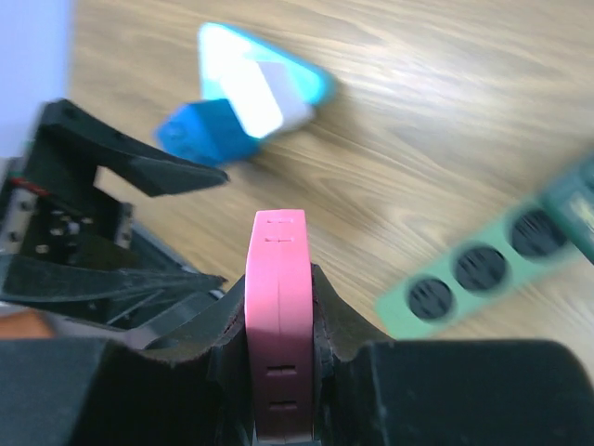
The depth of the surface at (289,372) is 9.1 centimeters.
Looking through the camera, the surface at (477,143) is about 27.5 centimeters away.
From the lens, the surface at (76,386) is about 3.2 centimeters away.
